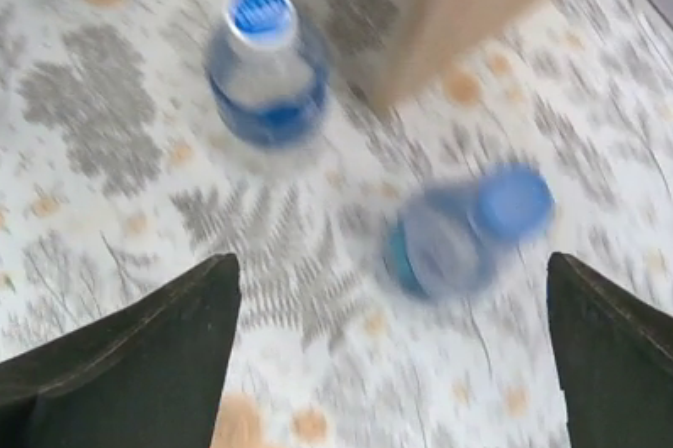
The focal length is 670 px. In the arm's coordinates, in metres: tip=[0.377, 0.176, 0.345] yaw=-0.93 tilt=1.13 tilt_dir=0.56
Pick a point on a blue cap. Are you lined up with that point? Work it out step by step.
Blue cap: at (516, 202)
Going straight down, the gripper lands at: (319, 328)
Error right in the image ≈ 0.069 m
Error up in the image ≈ 0.042 m
Image right, in the arm's axes = (cos(yaw), sin(yaw)) = (cos(-0.93), sin(-0.93)) = (0.598, -0.802)
Image up, in the arm's axes = (-sin(yaw), cos(yaw)) = (0.802, 0.598)
Move = error right × image right + error up × image up = 0.069 × (0.598, -0.802) + 0.042 × (0.802, 0.598) = (0.075, -0.030) m
Target = tip + move = (0.377, 0.176) + (0.075, -0.030) = (0.452, 0.146) m
Length of the move = √(0.075² + (-0.030)²) = 0.081 m
Lined up (within 0.02 m)? 0.081 ≥ 0.02, so no
